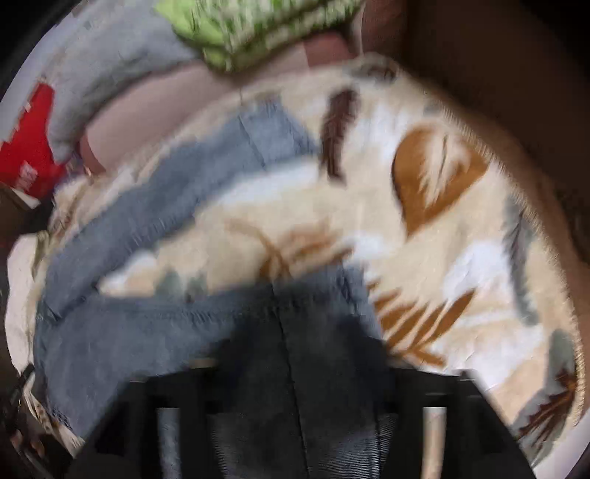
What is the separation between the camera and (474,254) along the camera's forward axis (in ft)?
0.455

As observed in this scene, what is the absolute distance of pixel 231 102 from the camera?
1.199 ft

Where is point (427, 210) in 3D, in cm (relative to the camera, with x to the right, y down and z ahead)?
(10.9, -4.1, 16.7)

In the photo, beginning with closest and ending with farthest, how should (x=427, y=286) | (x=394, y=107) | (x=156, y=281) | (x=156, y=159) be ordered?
(x=427, y=286), (x=156, y=281), (x=394, y=107), (x=156, y=159)

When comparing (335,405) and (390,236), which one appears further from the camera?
(390,236)

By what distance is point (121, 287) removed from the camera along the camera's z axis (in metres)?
0.211

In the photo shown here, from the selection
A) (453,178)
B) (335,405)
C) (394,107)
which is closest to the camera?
(335,405)

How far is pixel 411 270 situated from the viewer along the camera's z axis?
0.501 feet

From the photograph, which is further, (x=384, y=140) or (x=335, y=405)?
(x=384, y=140)

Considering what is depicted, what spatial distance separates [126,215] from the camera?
0.259 m

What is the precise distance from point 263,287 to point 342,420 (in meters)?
0.105

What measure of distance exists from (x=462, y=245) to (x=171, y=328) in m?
0.241

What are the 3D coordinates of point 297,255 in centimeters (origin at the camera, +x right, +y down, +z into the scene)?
(-0.1, -0.2, 16.6)

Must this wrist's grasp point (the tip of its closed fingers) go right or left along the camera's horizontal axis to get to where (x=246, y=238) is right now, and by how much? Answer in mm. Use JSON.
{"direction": "left", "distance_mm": 39}

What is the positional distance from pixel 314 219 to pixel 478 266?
5.53 inches

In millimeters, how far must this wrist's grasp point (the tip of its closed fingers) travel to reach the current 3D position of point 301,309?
22

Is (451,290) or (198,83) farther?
(198,83)

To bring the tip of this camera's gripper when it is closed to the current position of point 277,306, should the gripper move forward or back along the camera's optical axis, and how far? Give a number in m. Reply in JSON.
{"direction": "forward", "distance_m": 0.025}

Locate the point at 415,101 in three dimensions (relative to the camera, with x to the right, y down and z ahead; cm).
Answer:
(17.5, -23.6, 24.5)

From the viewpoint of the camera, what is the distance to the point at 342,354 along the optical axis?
13.2 centimetres

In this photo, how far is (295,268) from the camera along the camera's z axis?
16.4 cm

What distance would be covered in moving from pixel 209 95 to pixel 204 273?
1.419ft

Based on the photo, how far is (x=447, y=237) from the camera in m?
0.153

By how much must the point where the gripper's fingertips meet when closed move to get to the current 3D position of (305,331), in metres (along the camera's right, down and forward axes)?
(0.003, 0.011, 0.014)

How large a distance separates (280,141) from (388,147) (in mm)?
124

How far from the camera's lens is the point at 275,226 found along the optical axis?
0.172m

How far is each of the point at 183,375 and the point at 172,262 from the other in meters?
0.167
